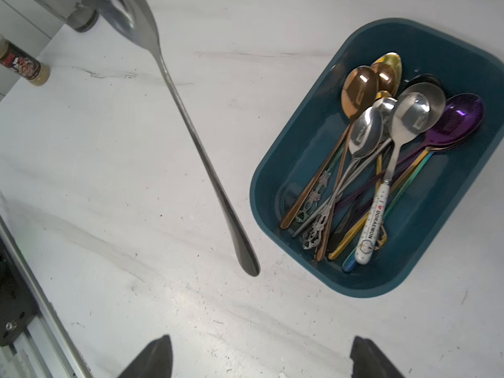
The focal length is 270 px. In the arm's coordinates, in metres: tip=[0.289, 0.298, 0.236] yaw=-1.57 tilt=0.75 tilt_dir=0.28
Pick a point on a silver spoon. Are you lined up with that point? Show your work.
Silver spoon: pixel (413, 118)
Where the gripper would land if it went straight down: (310, 299)
Error right in the image: about 0.116 m
Error up in the image: about 0.173 m
Image right, in the arm's axes = (cos(yaw), sin(yaw)) = (cos(-1.57), sin(-1.57)) = (0.001, -1.000)
Image up, in the arm's axes = (-sin(yaw), cos(yaw)) = (1.000, 0.001)
Move = error right * image right + error up * image up = 0.116 * (0.001, -1.000) + 0.173 * (1.000, 0.001) = (0.173, -0.116) m
Target = tip + move = (0.289, 0.298) + (0.173, -0.116) = (0.462, 0.182) m
Distance to move = sqrt(0.173^2 + (-0.116)^2) = 0.208 m
Lined up (within 0.02 m)? 0.208 >= 0.02, so no
